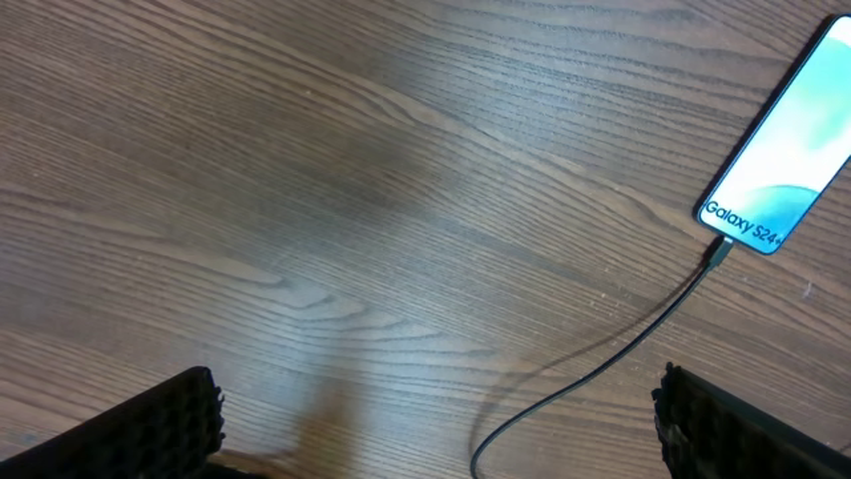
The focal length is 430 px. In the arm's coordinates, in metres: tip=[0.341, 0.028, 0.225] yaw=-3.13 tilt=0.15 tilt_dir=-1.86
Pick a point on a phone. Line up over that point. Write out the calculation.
Phone: pixel (790, 157)
Spot straight below the gripper: (411, 188)
Offset right in the picture ≈ 0.273 m
Offset up in the picture ≈ 0.026 m
Picture right, in the arm's axes = (cos(yaw), sin(yaw)) = (cos(-3.13), sin(-3.13)) = (-1.000, -0.012)
Picture up, in the arm's axes = (-sin(yaw), cos(yaw)) = (0.012, -1.000)
Move = offset right · picture right + offset up · picture up = 0.273 · (-1.000, -0.012) + 0.026 · (0.012, -1.000) = (-0.273, -0.029) m
Goal = tip + move = (0.341, 0.028) + (-0.273, -0.029) = (0.068, -0.001) m
Length of the move = √((-0.273)² + (-0.029)²) = 0.275 m
Lined up before moving (within 0.02 m)? 0.275 ≥ 0.02, so no
